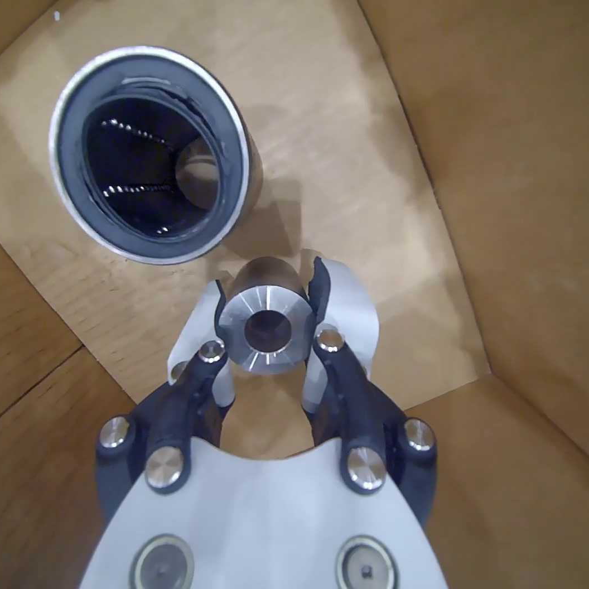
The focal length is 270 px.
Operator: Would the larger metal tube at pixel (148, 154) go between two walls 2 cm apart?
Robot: No.
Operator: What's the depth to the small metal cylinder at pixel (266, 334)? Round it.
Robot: About 10 cm.
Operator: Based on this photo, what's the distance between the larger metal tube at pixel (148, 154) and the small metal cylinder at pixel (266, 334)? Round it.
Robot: About 8 cm.
